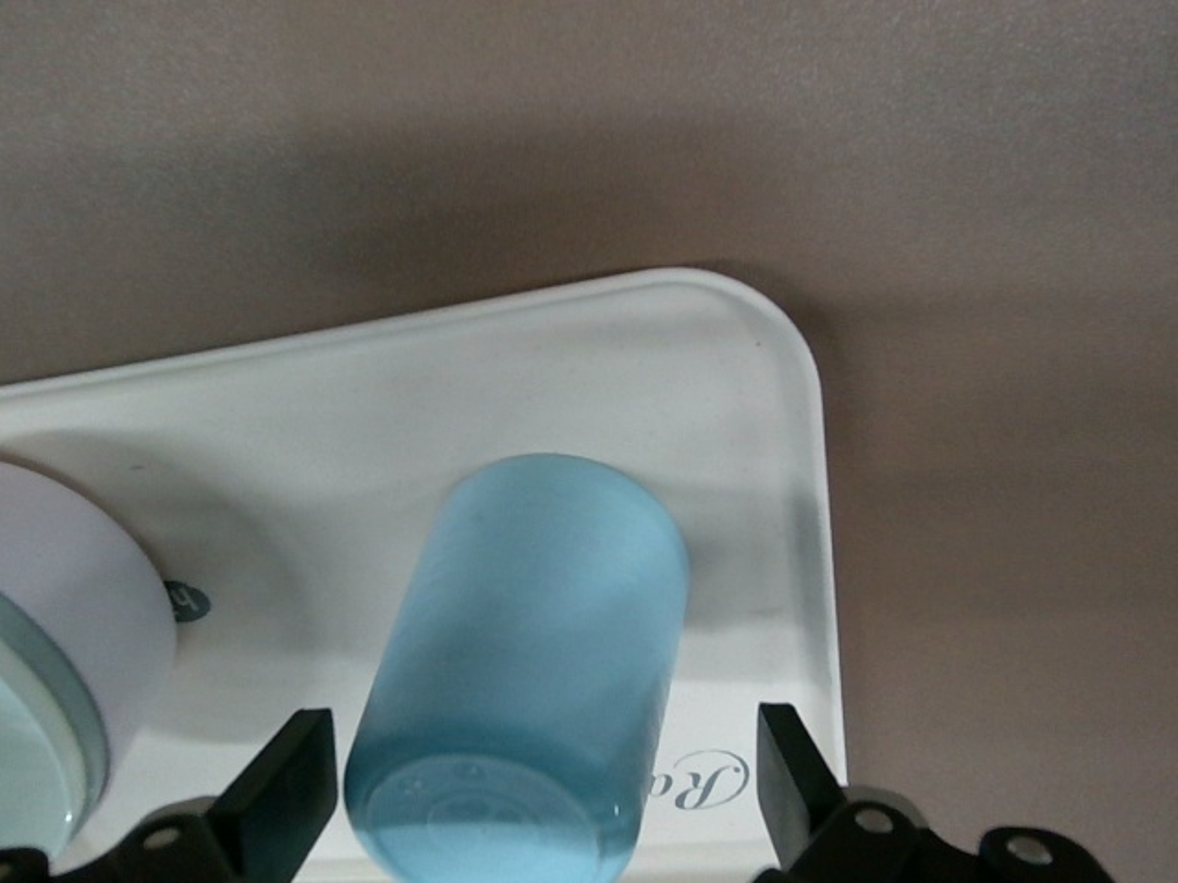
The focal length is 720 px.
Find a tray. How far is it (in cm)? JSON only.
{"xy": [280, 473], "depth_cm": 20.0}
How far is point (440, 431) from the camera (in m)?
0.189
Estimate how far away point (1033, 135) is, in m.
0.147
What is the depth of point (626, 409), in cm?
18.1
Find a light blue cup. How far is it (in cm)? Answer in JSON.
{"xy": [501, 762], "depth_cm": 11.7}
